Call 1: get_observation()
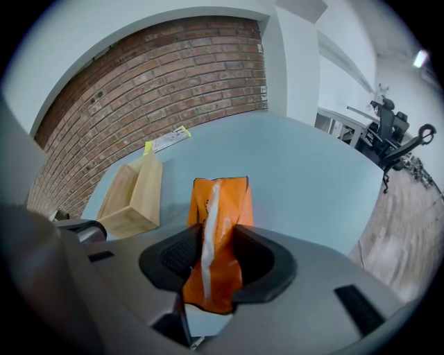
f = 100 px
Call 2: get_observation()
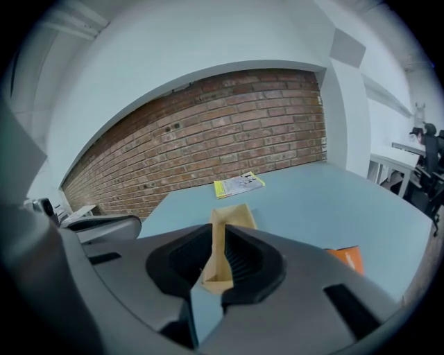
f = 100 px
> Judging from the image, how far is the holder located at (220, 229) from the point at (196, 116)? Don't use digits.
twenty-five inches
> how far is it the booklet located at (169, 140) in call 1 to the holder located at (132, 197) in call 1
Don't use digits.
seventeen inches
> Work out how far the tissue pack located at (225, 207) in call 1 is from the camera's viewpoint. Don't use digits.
four inches
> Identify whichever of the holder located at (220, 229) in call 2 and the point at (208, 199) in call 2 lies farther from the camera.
the point at (208, 199) in call 2
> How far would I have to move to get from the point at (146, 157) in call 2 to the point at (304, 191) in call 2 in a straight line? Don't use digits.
forty inches
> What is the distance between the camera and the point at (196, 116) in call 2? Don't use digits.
twenty-four inches
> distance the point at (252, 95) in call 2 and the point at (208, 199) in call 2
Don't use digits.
twenty-six inches
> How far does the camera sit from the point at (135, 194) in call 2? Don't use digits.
thirty-two inches
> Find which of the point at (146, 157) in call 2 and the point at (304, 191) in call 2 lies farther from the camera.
the point at (146, 157) in call 2
